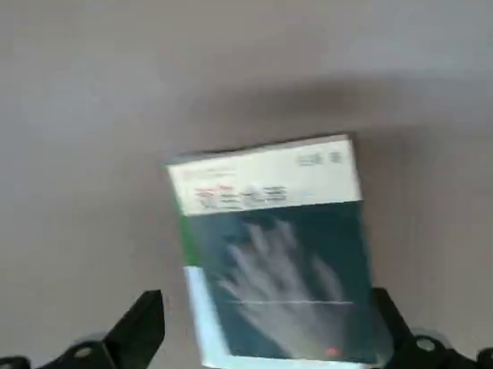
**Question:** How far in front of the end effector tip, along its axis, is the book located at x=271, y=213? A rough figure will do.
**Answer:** 15 cm ahead.

